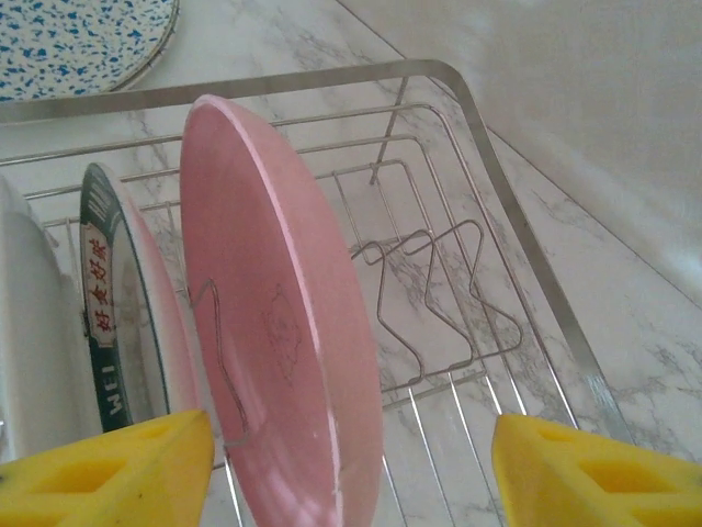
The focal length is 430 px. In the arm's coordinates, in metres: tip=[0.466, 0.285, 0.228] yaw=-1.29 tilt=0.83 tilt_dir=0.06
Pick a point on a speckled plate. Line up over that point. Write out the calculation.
Speckled plate: at (64, 48)
Where the gripper would land: (343, 434)
Gap right in the image ~ -0.179 m
Gap up in the image ~ 0.267 m
Image right, in the arm's axes = (cos(yaw), sin(yaw)) = (cos(-1.29), sin(-1.29)) = (0.277, -0.961)
Image up, in the arm's axes = (-sin(yaw), cos(yaw)) = (0.961, 0.277)
Move = gap right * image right + gap up * image up = -0.179 * (0.277, -0.961) + 0.267 * (0.961, 0.277) = (0.207, 0.246) m
Goal = tip + move = (0.466, 0.285) + (0.207, 0.246) = (0.673, 0.531) m
Length of the move = sqrt(0.207**2 + 0.246**2) = 0.322 m
Lined up already (within 0.02 m)? 0.322 >= 0.02, so no
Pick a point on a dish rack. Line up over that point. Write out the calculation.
Dish rack: at (444, 249)
Where the gripper would land: (343, 434)
Gap right in the image ~ 0.124 m
Gap up in the image ~ 0.142 m
Image right, in the arm's axes = (cos(yaw), sin(yaw)) = (cos(-1.29), sin(-1.29)) = (0.277, -0.961)
Image up, in the arm's axes = (-sin(yaw), cos(yaw)) = (0.961, 0.277)
Move = gap right * image right + gap up * image up = 0.124 * (0.277, -0.961) + 0.142 * (0.961, 0.277) = (0.171, -0.080) m
Goal = tip + move = (0.466, 0.285) + (0.171, -0.080) = (0.637, 0.205) m
Length of the move = sqrt(0.171**2 + (-0.080)**2) = 0.189 m
Lined up already (within 0.02 m)? 0.189 >= 0.02, so no
